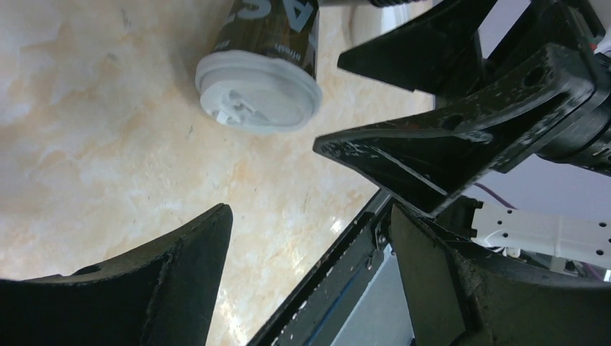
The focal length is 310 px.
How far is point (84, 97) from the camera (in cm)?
18.0
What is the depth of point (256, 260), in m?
0.319
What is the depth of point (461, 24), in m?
0.193
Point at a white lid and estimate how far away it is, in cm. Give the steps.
Position in the image: (261, 95)
Opposite edges: (195, 80), (319, 106)
Span in the image = √((319 − 195)² + (106 − 80)²) = 127 px
True span ≈ 8.5 cm
Depth = focal length × true span ÷ span in the image = 310 × 8.5 ÷ 127 = 20.7 cm
